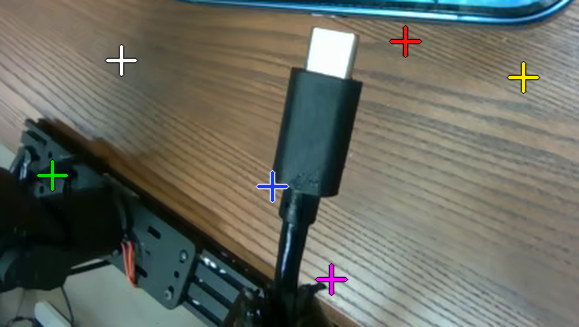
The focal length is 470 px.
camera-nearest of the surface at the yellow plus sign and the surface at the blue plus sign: surface at the yellow plus sign
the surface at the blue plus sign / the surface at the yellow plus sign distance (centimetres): 20
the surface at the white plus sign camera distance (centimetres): 44
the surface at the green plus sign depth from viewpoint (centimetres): 45
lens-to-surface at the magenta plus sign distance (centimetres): 36
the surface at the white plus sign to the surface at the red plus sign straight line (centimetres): 27
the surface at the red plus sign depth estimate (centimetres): 32
